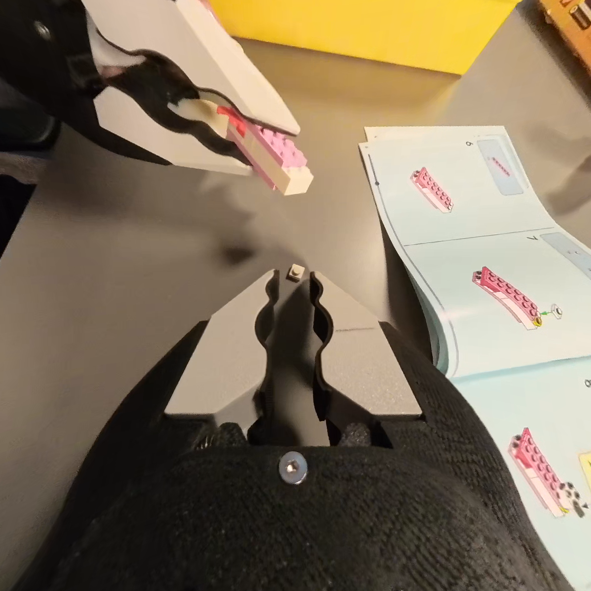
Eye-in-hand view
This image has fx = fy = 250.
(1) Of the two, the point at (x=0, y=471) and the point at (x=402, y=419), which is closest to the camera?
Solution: the point at (x=402, y=419)
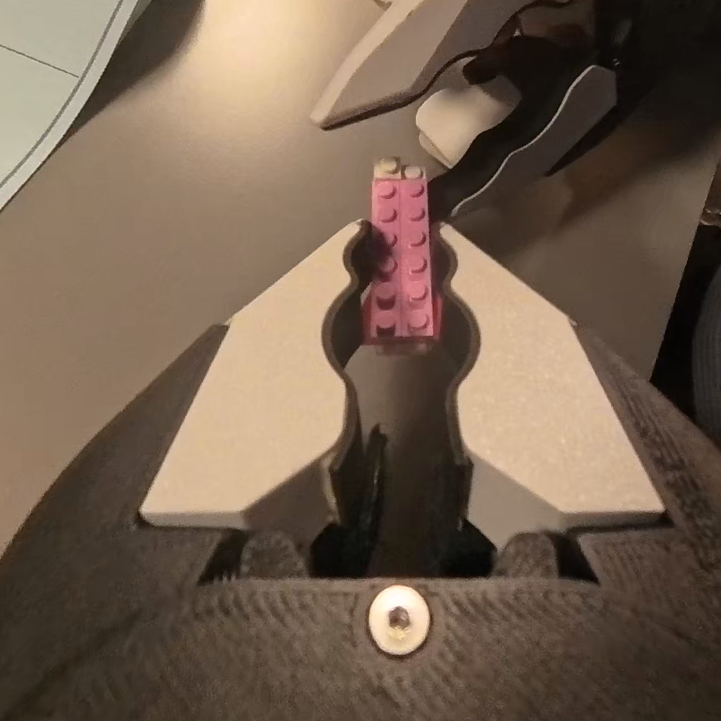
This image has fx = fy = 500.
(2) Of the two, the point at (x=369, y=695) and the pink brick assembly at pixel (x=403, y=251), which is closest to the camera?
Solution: the point at (x=369, y=695)
